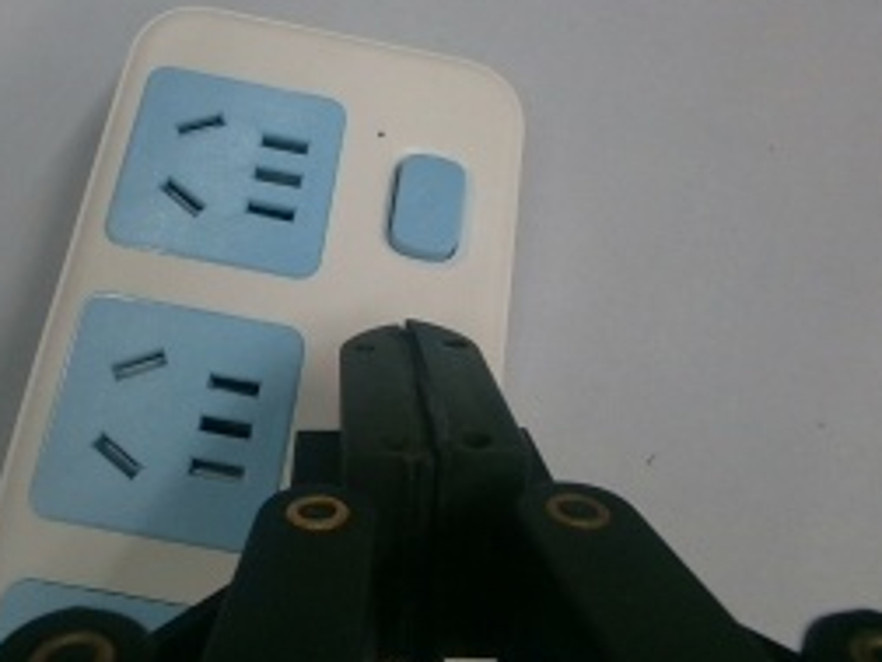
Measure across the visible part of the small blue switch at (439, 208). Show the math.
Actual span ≈ 1.2 cm
Endpoints: (395, 203), (464, 212)
Span in pixels = √((464 - 395)² + (212 - 203)²) = 70 px
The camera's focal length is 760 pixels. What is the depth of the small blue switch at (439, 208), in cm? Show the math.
Depth = focal length · actual span / span in pixels = 760 · 1.2 / 70 = 13.0 cm
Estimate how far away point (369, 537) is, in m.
0.069
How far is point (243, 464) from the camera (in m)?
0.113
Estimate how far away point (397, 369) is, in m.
0.091
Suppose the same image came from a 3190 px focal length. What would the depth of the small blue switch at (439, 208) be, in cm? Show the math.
Depth = focal length · actual span / span in pixels = 3190 · 1.2 / 70 = 54.7 cm
